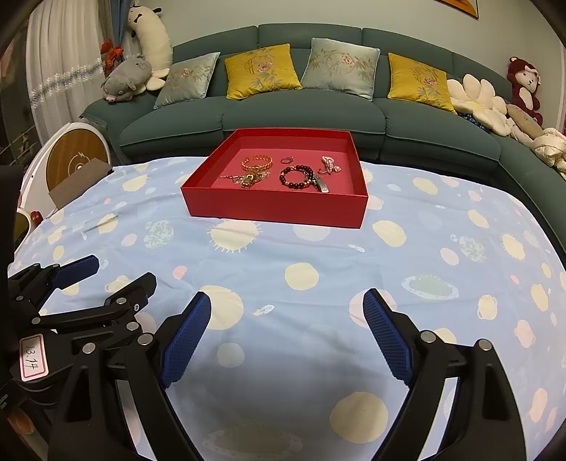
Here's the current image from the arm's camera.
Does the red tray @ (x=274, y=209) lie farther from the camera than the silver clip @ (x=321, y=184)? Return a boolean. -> False
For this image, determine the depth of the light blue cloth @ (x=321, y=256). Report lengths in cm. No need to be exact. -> 24 cm
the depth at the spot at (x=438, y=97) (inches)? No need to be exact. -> 33 in
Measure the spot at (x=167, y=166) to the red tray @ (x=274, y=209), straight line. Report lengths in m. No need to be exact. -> 0.31 m
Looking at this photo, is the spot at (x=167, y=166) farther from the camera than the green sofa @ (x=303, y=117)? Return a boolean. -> False
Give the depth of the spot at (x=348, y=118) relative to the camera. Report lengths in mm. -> 786 mm
